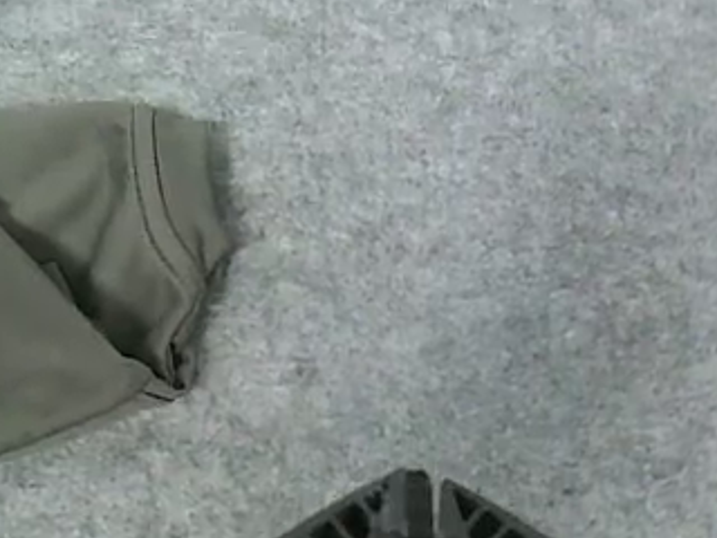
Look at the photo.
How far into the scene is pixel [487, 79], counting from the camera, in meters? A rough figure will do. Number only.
0.40
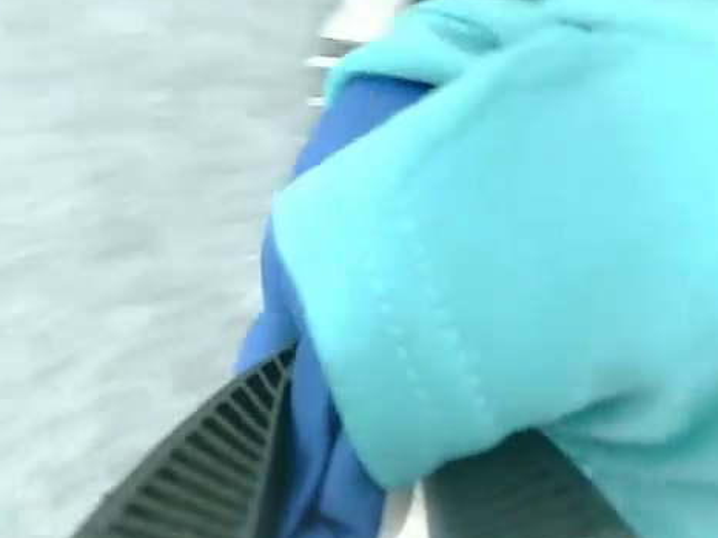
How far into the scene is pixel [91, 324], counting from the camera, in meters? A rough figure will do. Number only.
0.27
